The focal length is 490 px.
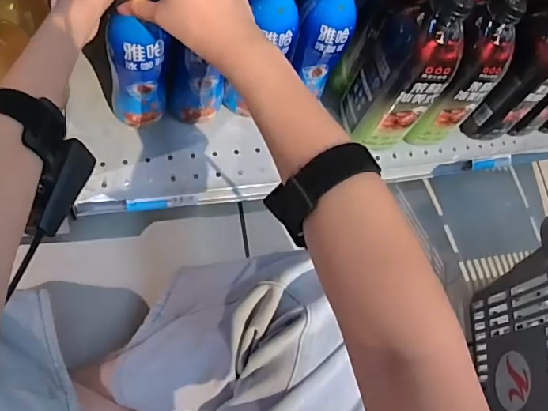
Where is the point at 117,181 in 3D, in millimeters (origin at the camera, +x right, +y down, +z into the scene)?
(-169, -25, 508)

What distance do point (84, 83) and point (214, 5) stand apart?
28.1 centimetres

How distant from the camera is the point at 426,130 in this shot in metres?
0.59

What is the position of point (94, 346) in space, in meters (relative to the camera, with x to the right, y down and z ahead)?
(-0.215, 0.181, 0.562)

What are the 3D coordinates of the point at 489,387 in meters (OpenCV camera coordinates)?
(0.332, 0.262, 0.630)

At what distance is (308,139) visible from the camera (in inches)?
11.14

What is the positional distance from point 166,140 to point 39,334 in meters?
0.26

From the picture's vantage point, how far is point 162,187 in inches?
20.57

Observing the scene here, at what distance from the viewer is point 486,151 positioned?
0.66 metres

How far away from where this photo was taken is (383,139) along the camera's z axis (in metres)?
0.57

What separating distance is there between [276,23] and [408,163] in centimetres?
28.4

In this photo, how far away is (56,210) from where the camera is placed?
0.29m

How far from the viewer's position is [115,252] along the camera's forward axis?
59.5cm

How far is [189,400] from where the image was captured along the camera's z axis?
0.46 meters

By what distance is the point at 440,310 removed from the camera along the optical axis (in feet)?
0.75
